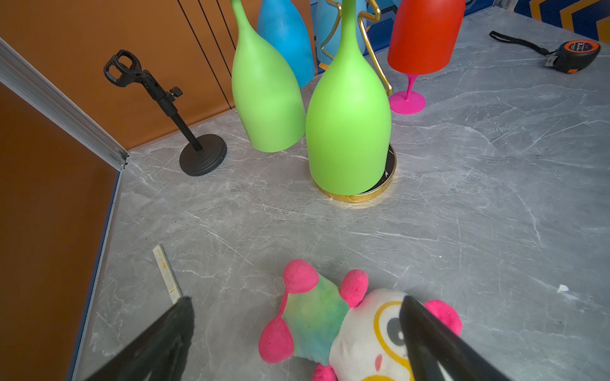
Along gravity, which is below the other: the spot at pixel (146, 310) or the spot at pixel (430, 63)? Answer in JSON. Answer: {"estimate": "spot at pixel (146, 310)"}
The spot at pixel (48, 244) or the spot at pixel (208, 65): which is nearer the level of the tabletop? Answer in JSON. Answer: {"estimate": "spot at pixel (48, 244)"}
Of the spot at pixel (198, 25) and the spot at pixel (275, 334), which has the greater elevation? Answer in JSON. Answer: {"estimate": "spot at pixel (198, 25)"}
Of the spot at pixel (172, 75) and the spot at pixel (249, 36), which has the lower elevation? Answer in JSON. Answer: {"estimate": "spot at pixel (172, 75)"}
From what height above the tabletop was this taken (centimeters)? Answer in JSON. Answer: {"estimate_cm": 33.1}
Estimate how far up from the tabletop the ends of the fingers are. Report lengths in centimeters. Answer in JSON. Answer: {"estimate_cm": 22.7}
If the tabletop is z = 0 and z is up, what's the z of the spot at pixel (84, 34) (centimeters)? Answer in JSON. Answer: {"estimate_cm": 22.8}
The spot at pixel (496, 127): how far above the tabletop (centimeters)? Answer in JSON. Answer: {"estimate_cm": 0.0}
